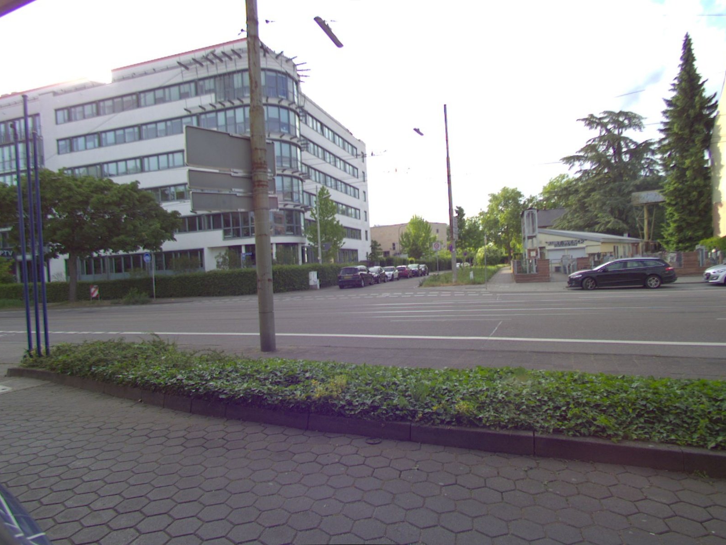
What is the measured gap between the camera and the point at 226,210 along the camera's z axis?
899 cm

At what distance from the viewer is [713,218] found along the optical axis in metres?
37.8

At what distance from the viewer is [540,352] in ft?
26.3

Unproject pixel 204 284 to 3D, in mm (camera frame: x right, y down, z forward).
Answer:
(-11544, 856, 32862)

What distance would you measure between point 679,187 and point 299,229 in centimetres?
3343

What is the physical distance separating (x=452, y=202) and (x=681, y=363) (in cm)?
2467

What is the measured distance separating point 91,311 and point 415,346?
81.8 feet

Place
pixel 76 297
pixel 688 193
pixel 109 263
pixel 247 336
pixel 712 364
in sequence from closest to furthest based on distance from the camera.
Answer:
pixel 712 364
pixel 247 336
pixel 76 297
pixel 688 193
pixel 109 263

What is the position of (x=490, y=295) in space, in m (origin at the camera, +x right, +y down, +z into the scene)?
(6.45, 1.12, 23.02)

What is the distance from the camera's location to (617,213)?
74.5 m

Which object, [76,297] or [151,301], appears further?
[76,297]

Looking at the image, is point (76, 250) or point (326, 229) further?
point (326, 229)

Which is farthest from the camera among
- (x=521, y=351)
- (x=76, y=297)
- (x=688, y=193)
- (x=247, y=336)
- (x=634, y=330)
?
(x=688, y=193)

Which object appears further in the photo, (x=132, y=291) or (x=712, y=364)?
(x=132, y=291)

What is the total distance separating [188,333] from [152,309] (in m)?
13.0

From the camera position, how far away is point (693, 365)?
21.3 feet

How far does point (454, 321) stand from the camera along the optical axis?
42.2 ft

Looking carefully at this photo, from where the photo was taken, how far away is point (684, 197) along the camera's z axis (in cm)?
3914

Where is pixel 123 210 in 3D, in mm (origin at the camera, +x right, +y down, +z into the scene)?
(-16034, -4054, 30073)

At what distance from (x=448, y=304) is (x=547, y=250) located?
2857cm

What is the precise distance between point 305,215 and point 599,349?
44648mm

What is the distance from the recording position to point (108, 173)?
45918 mm

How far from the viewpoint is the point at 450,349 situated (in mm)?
9393
